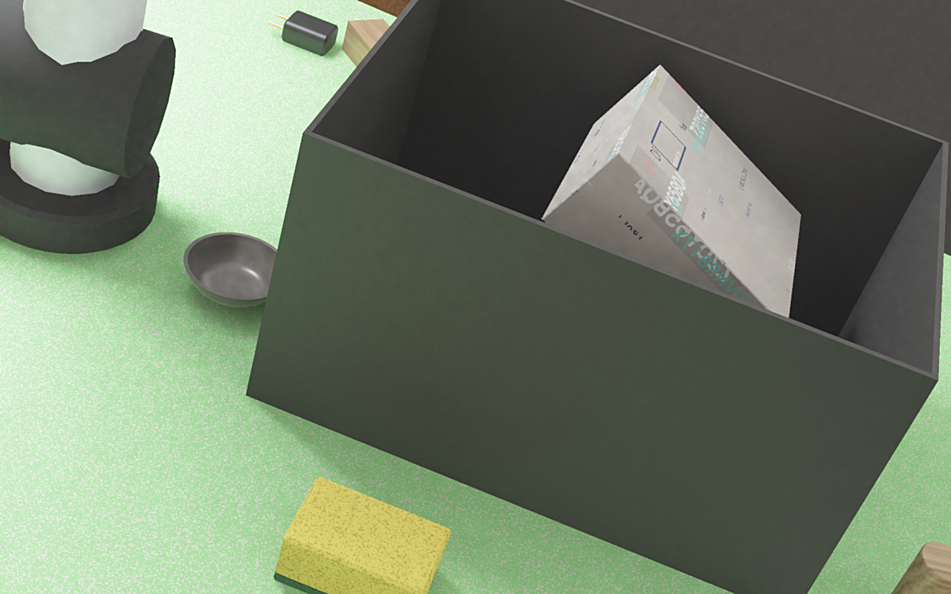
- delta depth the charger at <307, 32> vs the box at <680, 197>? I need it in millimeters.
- 424 mm, approximately.
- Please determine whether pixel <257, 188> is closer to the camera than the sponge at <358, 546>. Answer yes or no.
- no
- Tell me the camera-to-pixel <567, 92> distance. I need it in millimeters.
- The camera is 1139 mm from pixel <567, 92>.
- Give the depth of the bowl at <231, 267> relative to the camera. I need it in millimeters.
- Estimated at 1098 mm.
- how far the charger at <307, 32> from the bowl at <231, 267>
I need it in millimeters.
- ~350 mm
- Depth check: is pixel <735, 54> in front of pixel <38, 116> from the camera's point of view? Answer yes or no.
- no
